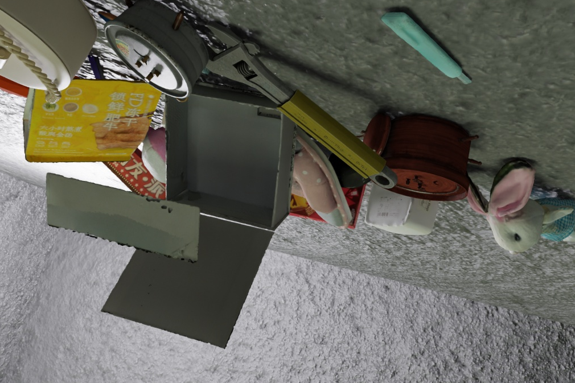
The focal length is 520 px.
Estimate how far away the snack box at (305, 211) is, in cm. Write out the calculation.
Edges: (291, 195), (360, 210)
True size parallel to the image plane ≈ 12.8 cm
Apparent size = √((360 - 291)² + (210 - 195)²) = 71 px
Distance = focal length × true size / apparent size = 520 × 12.8 / 71 = 93.7 cm
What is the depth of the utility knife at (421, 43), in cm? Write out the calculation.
Edges: (387, 12), (468, 83)
True size parallel to the image plane ≈ 9.4 cm
Apparent size = √((468 - 387)² + (83 - 12)²) = 108 px
Distance = focal length × true size / apparent size = 520 × 9.4 / 108 = 45.3 cm
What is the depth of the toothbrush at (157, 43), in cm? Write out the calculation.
Edges: (127, 8), (191, 87)
True size parallel to the image plane ≈ 11.5 cm
Apparent size = √((191 - 127)² + (87 - 8)²) = 102 px
Distance = focal length × true size / apparent size = 520 × 11.5 / 102 = 58.6 cm
